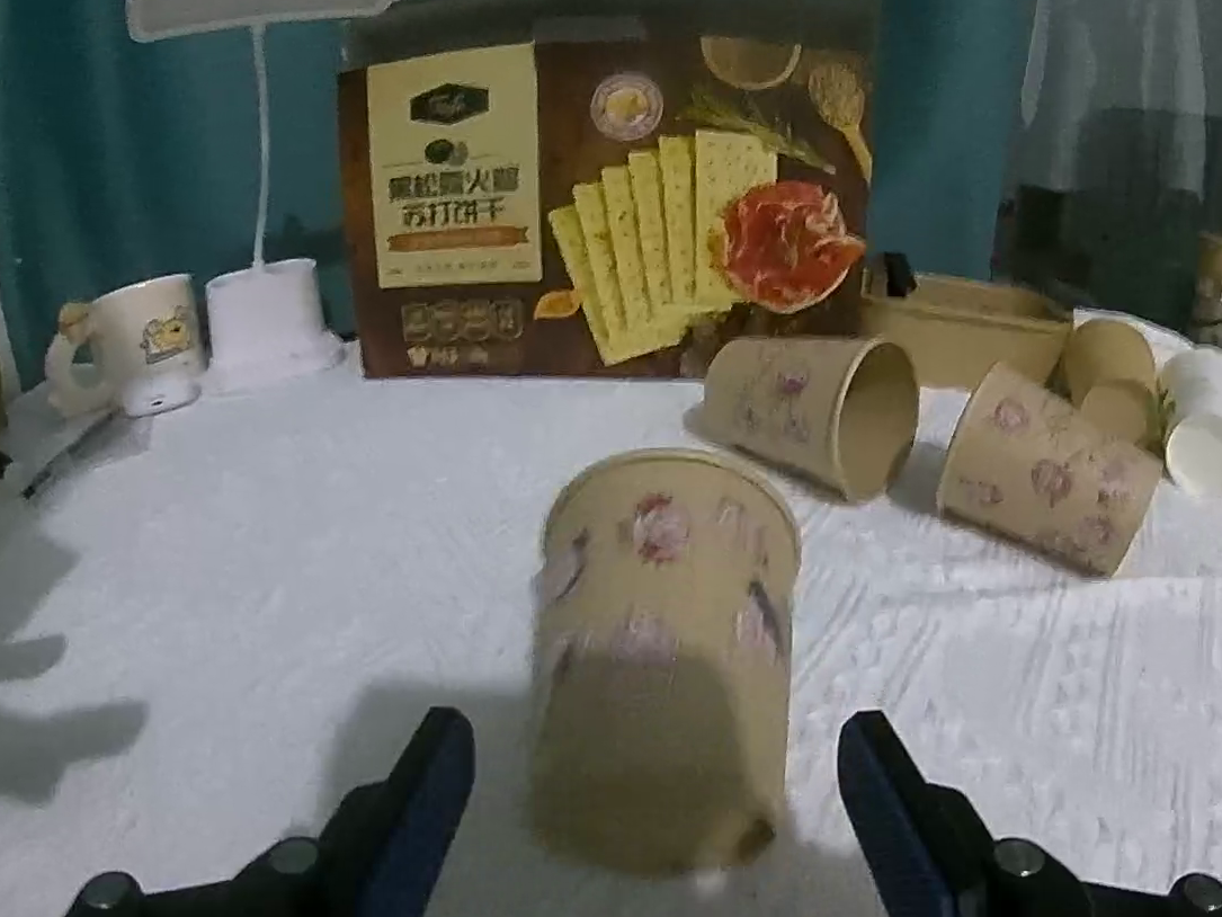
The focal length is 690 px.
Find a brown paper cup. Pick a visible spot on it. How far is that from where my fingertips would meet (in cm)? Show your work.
Where the fingertips would meet: at (655, 727), depth ≈ 12.9 cm
Brown paper cup: at (665, 650), depth ≈ 13.1 cm
Forward = object depth - fingertip depth = 13.1 - 12.9 = 0.2 cm
Right of the fingertips ≈ 0.2 cm
Down from the fingertips ≈ -1.5 cm
Total distance = √(forward² + right² + down²) = √(0.2² + 0.2² + (-1.5)²) = 1.5 cm
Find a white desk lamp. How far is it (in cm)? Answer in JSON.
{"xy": [262, 323], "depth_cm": 44.7}
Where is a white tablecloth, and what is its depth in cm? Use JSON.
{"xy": [302, 571], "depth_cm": 25.4}
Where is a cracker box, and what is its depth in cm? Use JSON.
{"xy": [607, 189], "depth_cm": 36.9}
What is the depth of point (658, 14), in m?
0.311
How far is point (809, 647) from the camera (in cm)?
22.1
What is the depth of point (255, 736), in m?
0.180
